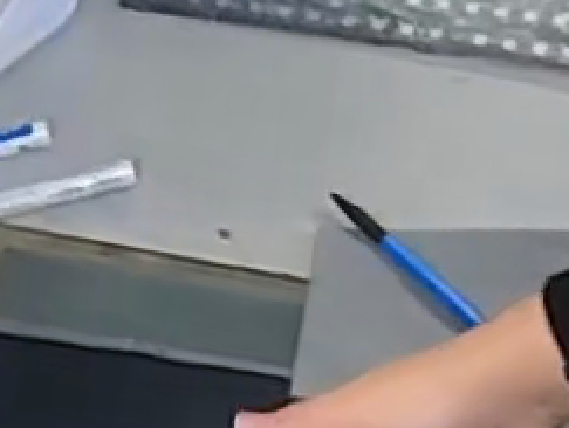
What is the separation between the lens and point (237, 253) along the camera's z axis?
79.5 cm

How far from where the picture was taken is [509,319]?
545 millimetres

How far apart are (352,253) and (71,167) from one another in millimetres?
187

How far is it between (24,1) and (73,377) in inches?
9.80

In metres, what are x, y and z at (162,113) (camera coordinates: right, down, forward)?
(-0.076, -0.063, 0.845)

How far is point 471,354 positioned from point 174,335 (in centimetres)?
26.1

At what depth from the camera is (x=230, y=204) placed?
0.811 m

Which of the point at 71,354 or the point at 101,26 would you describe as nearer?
the point at 71,354

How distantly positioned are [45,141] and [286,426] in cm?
33.8

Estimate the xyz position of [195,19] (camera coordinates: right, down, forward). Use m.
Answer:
(-0.059, -0.130, 0.892)

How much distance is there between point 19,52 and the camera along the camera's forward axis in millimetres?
887

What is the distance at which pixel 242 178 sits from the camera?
820 millimetres

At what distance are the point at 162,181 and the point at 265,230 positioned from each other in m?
0.071

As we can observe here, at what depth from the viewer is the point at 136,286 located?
0.791 m

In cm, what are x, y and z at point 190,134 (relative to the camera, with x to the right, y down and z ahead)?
(-5.8, -5.0, 83.8)

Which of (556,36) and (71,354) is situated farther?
(556,36)

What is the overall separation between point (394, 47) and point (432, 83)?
37 mm

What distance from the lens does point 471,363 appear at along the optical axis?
546 mm

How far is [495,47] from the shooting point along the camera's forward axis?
2.797 ft

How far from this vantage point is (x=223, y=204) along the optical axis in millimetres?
811
